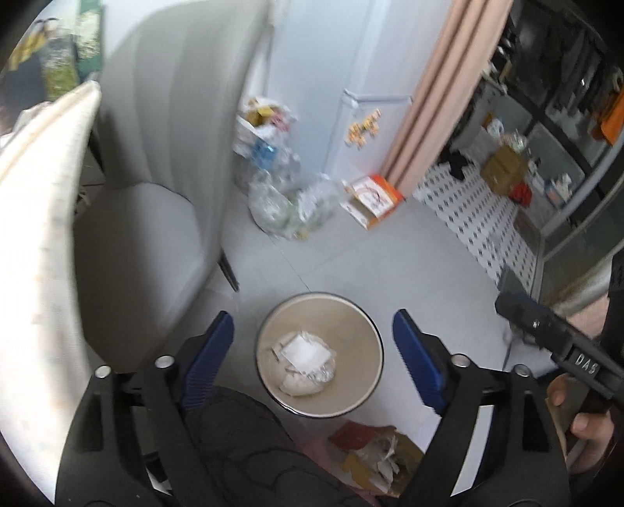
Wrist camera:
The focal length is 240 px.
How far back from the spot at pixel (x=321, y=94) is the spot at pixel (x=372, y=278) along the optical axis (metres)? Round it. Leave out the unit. 0.24
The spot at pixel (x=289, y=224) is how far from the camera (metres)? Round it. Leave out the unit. 0.95
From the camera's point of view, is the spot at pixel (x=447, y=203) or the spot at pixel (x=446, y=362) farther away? spot at pixel (x=447, y=203)
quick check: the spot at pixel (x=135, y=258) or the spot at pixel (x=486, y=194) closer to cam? spot at pixel (x=135, y=258)
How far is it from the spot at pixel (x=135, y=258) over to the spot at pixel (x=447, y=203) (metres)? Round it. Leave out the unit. 1.68
